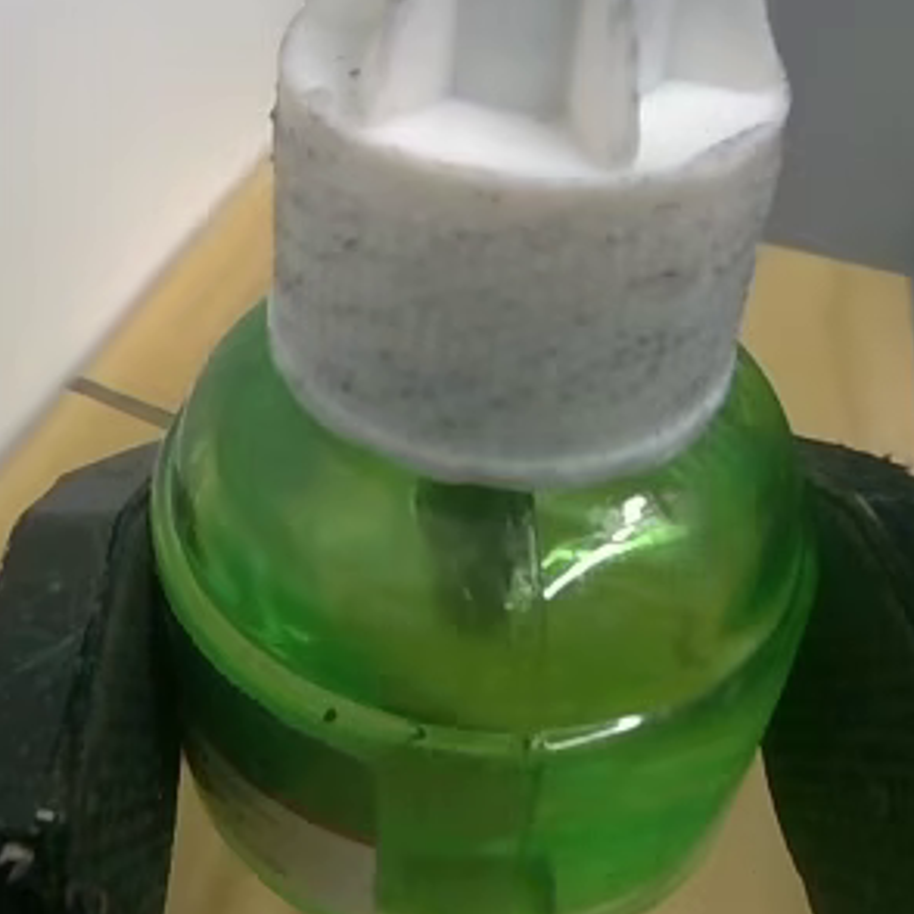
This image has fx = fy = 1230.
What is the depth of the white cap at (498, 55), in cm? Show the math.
Physical span: about 2.3 cm
Endpoints: (285, 52), (777, 61)
Span in the image = sqrt((777 - 285)^2 + (61 - 52)^2) = 492 px
Depth = focal length * physical span / span in the image = 1230 * 2.3 / 492 = 5.8 cm
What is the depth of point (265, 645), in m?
0.07
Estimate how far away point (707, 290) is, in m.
0.06
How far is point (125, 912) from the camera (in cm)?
6.4
